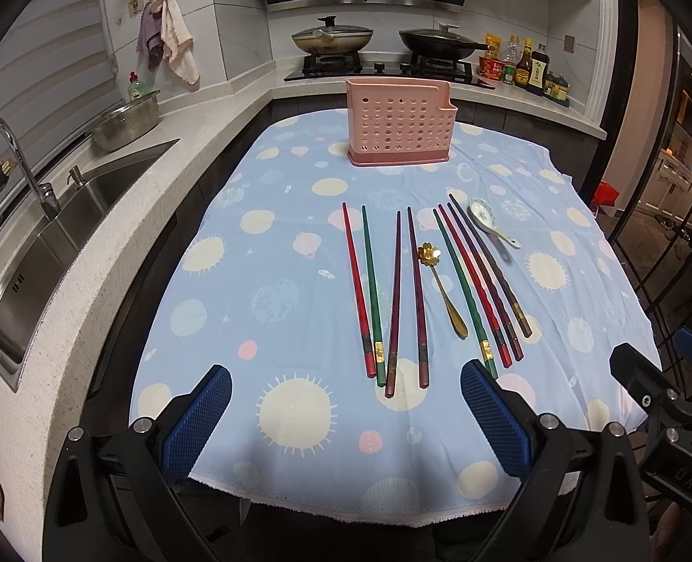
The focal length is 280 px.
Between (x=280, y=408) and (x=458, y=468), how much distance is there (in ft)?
0.51

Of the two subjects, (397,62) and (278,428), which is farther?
(397,62)

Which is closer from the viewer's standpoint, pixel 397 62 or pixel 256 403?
pixel 256 403

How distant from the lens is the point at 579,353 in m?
0.22

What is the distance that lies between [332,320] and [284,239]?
0.425 ft

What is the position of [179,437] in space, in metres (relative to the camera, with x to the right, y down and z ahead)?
(-0.050, 0.047, 0.064)

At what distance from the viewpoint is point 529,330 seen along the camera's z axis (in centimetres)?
24.4

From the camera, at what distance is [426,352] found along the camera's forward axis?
0.780ft

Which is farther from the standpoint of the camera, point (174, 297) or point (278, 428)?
point (174, 297)

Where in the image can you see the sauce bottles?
(536, 68)

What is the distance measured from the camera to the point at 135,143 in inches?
21.98

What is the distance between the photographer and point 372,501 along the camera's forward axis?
163 millimetres

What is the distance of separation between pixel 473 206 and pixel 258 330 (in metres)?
0.32

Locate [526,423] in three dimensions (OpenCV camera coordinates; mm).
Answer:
(54, 43, 64)

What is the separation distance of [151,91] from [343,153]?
85.5cm

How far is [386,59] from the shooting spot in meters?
1.03

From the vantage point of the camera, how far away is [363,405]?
0.21m

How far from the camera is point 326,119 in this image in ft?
1.91
